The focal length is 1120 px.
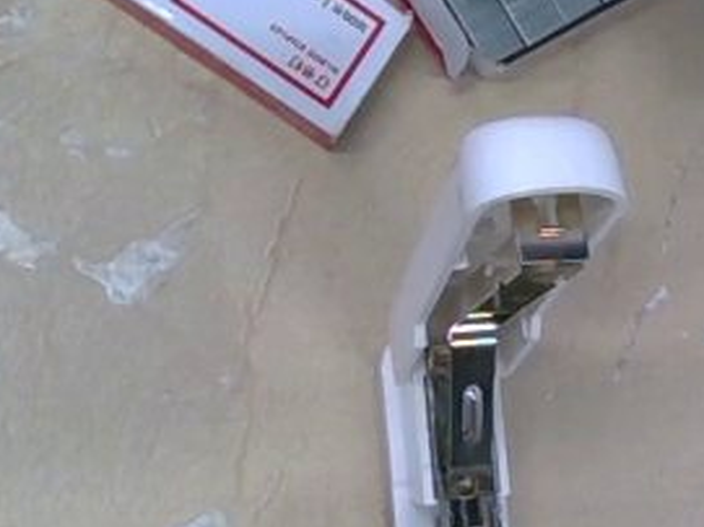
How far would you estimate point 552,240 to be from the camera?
19.1 centimetres

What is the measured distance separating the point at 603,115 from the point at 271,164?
0.299ft

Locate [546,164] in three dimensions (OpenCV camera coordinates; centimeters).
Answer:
(3.2, -1.6, 18.5)

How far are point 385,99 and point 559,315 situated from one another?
7.3cm

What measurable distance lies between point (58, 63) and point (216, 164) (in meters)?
0.042

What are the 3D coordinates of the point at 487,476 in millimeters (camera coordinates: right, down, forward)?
(32, 51, 263)

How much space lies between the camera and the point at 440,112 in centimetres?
30.3

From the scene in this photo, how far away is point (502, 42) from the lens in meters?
0.299

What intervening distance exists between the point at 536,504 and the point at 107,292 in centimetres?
12.1

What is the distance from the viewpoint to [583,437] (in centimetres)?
29.9

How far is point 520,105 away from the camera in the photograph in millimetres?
306

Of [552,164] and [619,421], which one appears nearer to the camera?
[552,164]

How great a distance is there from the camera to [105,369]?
11.20 inches

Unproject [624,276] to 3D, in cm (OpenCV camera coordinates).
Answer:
(7.6, 0.3, 30.5)

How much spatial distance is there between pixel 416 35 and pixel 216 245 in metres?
0.076

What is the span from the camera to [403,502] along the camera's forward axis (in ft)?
0.917

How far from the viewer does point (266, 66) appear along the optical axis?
0.282 meters

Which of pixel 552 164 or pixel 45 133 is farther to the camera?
pixel 45 133

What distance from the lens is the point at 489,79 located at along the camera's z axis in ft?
0.992

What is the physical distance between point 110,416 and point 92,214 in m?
0.049
